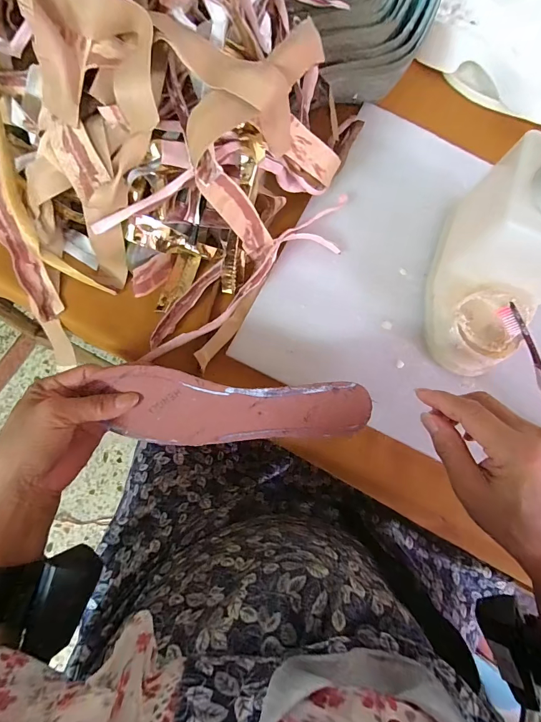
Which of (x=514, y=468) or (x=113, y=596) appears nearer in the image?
(x=514, y=468)

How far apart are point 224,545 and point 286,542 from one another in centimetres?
6.2

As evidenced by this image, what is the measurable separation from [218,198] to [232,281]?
0.295 ft

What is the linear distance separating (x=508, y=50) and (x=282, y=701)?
2.243 ft

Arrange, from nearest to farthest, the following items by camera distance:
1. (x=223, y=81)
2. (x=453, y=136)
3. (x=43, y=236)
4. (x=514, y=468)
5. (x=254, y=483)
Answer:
(x=514, y=468) < (x=223, y=81) < (x=43, y=236) < (x=254, y=483) < (x=453, y=136)

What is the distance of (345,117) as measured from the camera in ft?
1.414

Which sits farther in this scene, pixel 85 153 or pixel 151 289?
pixel 151 289

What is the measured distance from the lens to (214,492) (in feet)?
1.345

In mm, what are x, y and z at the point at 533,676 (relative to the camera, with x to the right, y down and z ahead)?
(195, 233, 257)

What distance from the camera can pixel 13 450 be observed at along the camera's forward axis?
249 millimetres

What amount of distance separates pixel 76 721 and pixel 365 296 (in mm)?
362

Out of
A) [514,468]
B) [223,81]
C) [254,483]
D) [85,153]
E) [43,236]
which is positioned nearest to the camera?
[514,468]

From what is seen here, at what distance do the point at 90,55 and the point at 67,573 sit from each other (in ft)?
1.169

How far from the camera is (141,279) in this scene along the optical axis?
1.066 feet

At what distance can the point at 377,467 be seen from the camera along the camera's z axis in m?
0.354

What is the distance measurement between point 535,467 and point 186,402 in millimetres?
241

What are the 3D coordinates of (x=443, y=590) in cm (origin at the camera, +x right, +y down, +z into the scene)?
(20.5, 27.0, 41.2)

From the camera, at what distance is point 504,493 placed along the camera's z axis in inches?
8.56

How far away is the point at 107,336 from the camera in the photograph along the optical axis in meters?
0.354

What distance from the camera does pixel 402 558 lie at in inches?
16.36

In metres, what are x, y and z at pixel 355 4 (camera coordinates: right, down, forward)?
(0.094, -0.390, 0.385)

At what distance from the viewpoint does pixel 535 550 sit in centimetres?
21.3

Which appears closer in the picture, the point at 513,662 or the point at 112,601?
the point at 513,662
